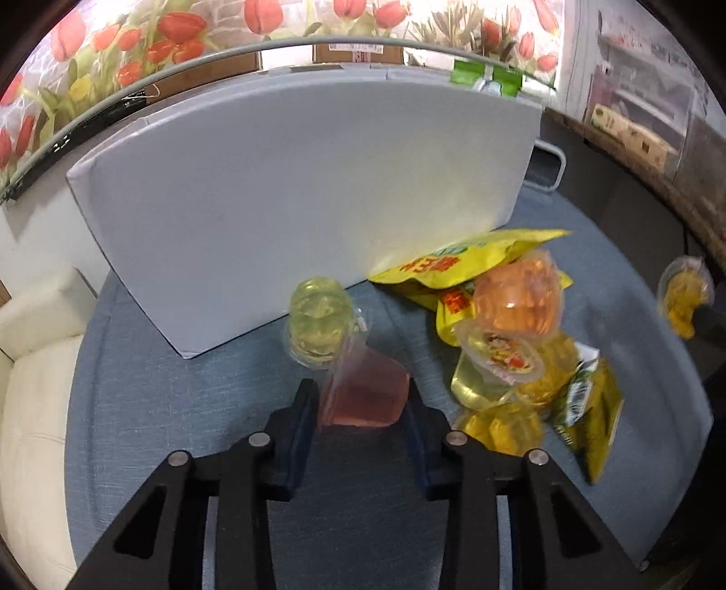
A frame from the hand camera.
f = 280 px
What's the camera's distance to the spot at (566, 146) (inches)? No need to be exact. 21 inches.
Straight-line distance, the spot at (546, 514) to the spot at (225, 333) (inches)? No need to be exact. They're about 6 inches apart.
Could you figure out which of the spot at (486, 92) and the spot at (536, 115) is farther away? The spot at (536, 115) is farther.
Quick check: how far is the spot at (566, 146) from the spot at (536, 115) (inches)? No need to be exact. Approximately 27 inches.
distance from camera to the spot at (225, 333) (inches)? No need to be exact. About 6 inches from the camera.
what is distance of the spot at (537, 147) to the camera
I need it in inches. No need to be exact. 10 inches from the camera.
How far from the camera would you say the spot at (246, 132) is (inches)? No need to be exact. Depth: 3 inches.
